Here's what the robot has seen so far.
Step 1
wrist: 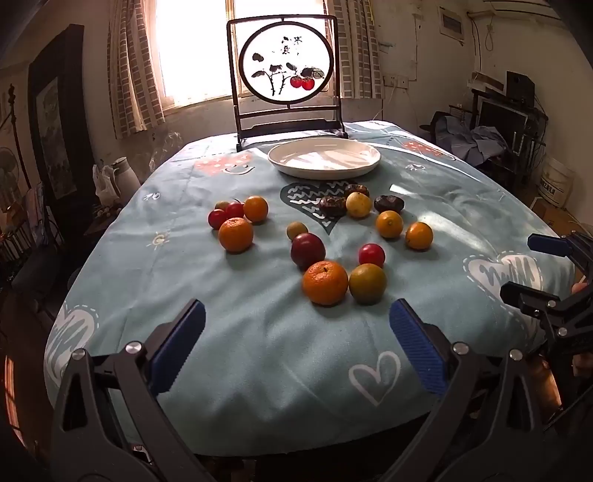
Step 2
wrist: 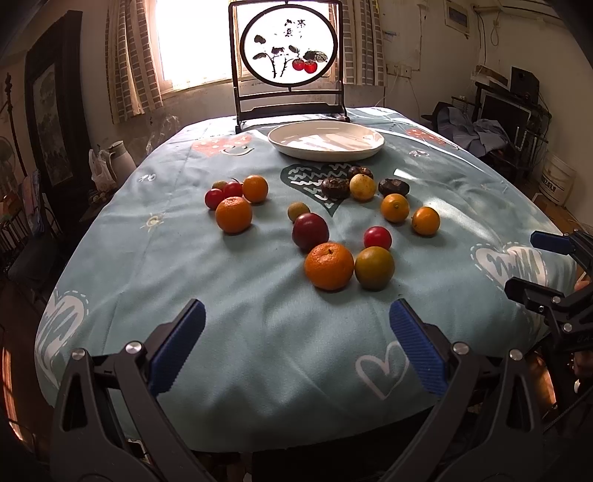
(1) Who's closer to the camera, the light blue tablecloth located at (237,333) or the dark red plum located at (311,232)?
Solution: the light blue tablecloth
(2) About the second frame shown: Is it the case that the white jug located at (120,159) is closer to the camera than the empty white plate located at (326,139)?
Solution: no
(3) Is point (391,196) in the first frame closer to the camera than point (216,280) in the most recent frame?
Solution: no
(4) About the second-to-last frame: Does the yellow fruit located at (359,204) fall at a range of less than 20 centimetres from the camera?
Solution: no
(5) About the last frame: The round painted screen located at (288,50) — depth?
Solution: approx. 54 centimetres
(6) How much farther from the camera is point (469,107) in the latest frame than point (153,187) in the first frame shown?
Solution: 62 centimetres
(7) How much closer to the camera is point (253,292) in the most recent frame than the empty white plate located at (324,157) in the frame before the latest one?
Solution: 33 centimetres
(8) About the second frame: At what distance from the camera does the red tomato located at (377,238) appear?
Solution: approx. 23 centimetres
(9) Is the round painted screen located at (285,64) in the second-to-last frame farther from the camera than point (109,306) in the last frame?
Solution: yes
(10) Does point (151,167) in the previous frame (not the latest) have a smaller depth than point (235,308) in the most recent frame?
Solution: no
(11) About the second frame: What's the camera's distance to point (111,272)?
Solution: approx. 21 centimetres
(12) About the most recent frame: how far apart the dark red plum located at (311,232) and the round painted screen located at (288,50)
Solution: approx. 65 centimetres
